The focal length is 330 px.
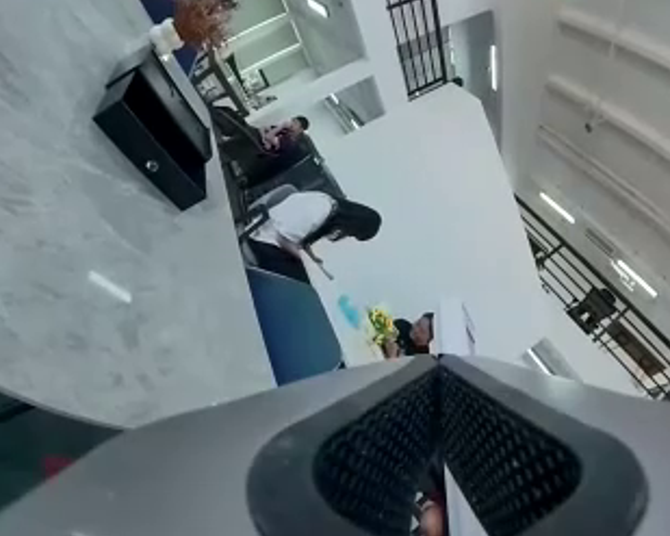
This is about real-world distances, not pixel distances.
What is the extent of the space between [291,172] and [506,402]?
4007mm

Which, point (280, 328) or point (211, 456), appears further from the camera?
point (280, 328)

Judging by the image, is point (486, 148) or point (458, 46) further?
point (458, 46)

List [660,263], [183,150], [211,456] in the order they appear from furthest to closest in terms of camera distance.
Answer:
[660,263] > [183,150] > [211,456]

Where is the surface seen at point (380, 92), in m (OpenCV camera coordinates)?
(0.563, -2.529, 4.289)

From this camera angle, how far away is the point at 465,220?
3589 millimetres

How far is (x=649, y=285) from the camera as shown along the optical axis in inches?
183.07

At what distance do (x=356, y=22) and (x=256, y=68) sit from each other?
2.742 meters

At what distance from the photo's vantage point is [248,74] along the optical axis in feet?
18.268

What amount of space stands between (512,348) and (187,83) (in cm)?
364.6

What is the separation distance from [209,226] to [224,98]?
291.6 centimetres

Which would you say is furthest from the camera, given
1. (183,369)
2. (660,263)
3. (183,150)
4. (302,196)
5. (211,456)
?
(660,263)

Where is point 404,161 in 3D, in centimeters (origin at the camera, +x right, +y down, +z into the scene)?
(82.1, -130.0, 383.1)

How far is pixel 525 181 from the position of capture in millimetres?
6634

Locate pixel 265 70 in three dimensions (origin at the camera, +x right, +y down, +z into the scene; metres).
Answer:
(-1.474, -3.552, 5.539)

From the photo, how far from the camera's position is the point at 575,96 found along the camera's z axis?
4122 mm

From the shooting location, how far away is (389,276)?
11.764 feet

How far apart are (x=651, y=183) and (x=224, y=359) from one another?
6458 millimetres

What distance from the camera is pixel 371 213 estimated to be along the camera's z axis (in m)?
2.074

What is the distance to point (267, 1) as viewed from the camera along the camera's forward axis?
4.709m

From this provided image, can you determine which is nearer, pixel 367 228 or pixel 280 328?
pixel 280 328

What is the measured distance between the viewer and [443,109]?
3.923 meters

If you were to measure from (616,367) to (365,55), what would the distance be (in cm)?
574.1
